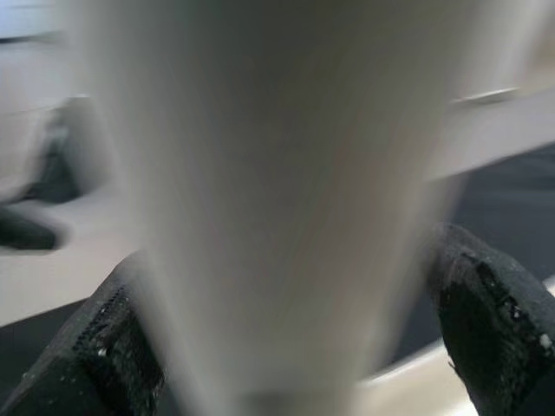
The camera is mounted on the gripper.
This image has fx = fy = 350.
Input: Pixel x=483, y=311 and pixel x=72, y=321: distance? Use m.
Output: Close to 0.079 m.
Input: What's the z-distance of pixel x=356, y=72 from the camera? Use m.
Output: Maybe 0.042 m.
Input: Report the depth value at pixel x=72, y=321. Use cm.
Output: Approximately 6.8 cm.
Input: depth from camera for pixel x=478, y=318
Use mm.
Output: Its depth is about 68 mm.
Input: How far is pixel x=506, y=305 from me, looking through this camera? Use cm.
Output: Approximately 6.3 cm.
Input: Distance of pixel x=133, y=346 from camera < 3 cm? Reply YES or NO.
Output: NO
